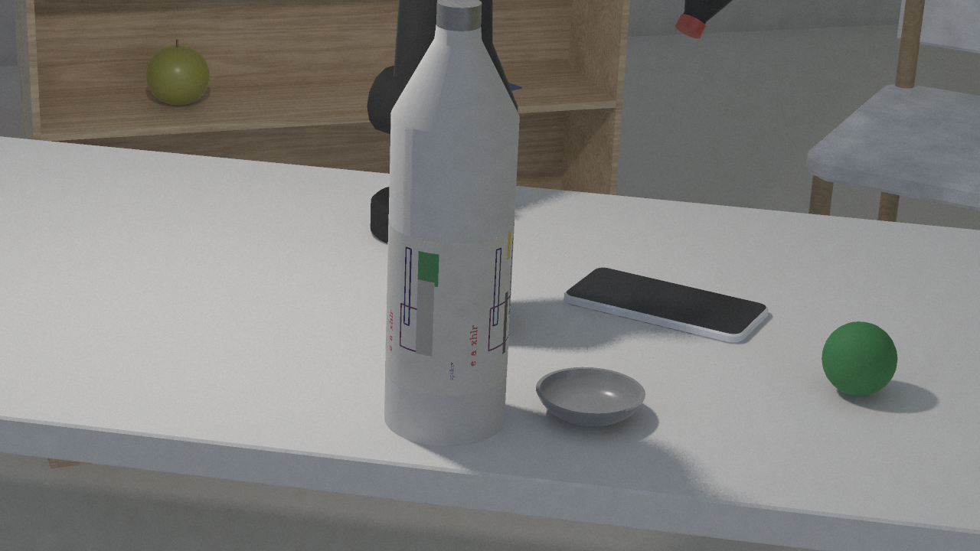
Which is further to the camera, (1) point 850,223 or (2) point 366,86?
(2) point 366,86

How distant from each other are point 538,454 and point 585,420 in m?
0.047

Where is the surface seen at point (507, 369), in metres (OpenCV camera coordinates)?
(0.014, 0.073, 1.463)

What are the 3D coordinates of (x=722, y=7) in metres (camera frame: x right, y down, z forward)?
(0.247, -0.286, 2.010)

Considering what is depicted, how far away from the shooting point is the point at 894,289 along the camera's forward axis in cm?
164.6

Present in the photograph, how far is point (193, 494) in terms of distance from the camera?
2.500 meters

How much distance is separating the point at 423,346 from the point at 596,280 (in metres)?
0.335

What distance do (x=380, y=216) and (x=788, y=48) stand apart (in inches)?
124.55

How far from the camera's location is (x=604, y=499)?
1.297m

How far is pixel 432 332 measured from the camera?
130.7 centimetres

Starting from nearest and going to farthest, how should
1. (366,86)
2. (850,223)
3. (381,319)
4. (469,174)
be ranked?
(469,174) → (381,319) → (850,223) → (366,86)

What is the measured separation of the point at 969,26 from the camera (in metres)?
2.711

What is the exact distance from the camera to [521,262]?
166.7 cm

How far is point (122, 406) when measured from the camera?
137.6 centimetres

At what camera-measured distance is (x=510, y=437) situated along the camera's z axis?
1.357m

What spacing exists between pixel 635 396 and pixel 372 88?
431 millimetres

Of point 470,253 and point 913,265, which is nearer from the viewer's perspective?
point 470,253
